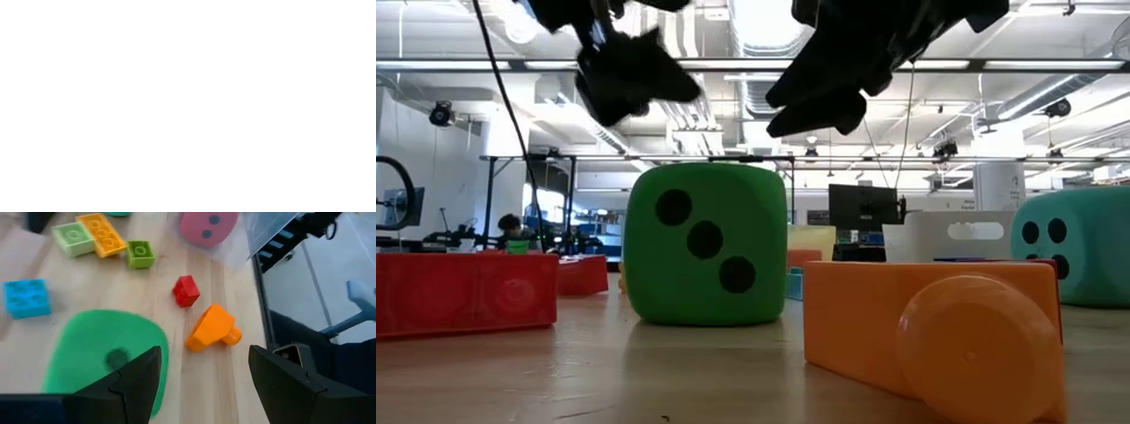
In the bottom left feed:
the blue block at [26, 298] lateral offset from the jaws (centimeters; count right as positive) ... -16.6
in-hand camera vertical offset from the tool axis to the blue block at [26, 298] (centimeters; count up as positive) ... 1.3
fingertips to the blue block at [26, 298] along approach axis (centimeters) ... 7.9
